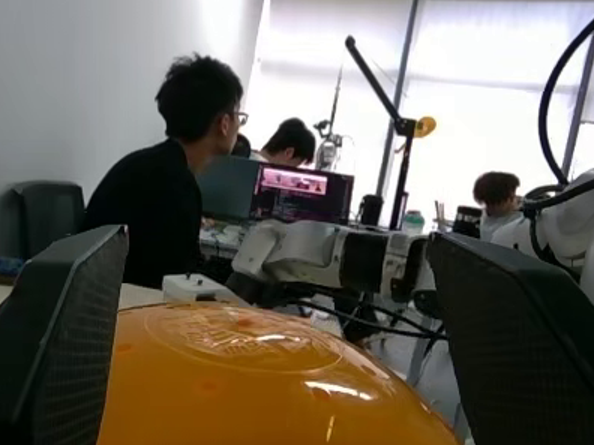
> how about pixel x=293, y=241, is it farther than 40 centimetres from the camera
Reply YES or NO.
YES
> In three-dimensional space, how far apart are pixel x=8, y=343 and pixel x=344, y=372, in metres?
Best guess: 0.092 metres.
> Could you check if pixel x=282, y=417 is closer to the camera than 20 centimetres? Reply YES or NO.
YES
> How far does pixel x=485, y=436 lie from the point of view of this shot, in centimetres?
8.8 centimetres.
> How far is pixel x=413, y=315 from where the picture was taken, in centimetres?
54.1 centimetres.
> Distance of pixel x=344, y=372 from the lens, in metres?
Roughly 0.140 metres from the viewpoint.
